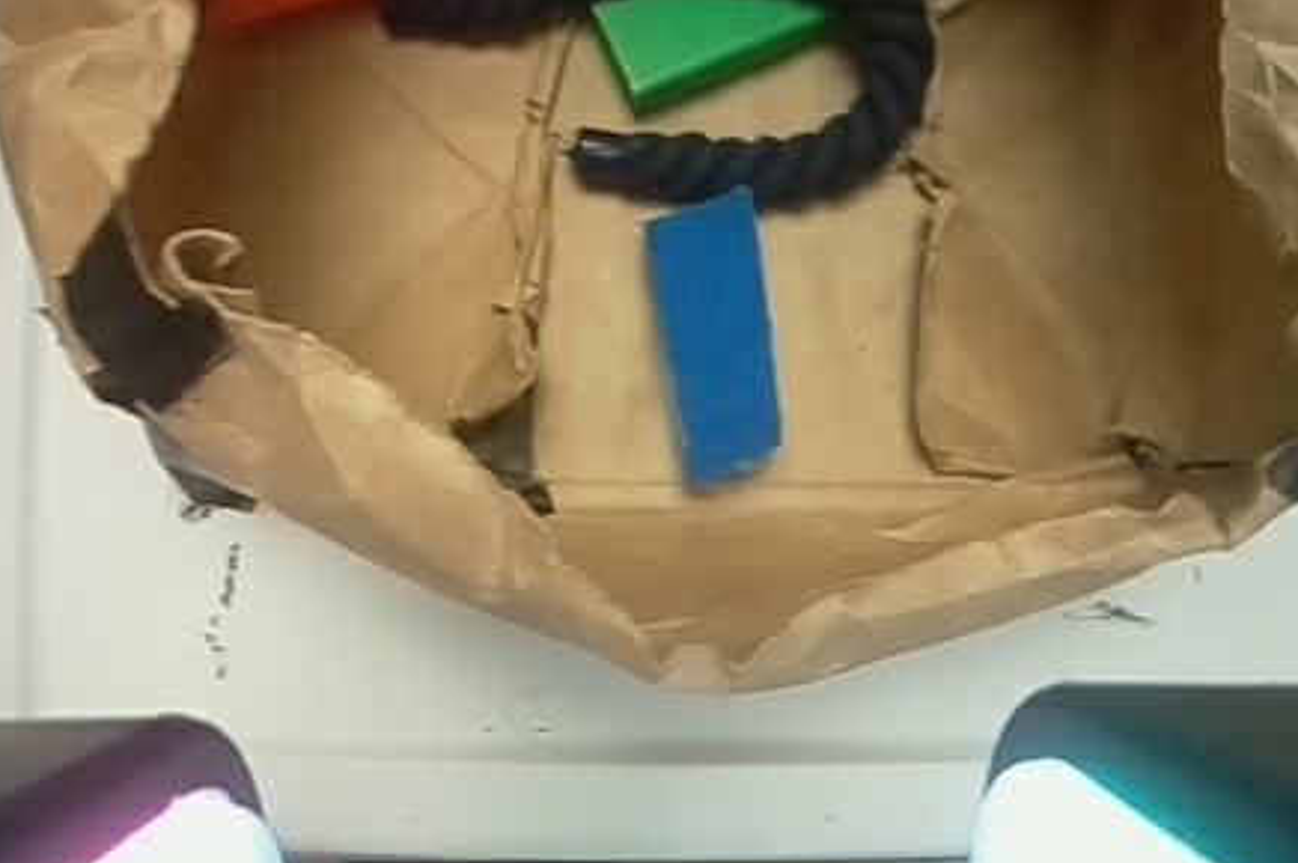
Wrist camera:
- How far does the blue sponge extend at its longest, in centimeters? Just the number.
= 6.9
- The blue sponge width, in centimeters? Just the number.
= 2.6
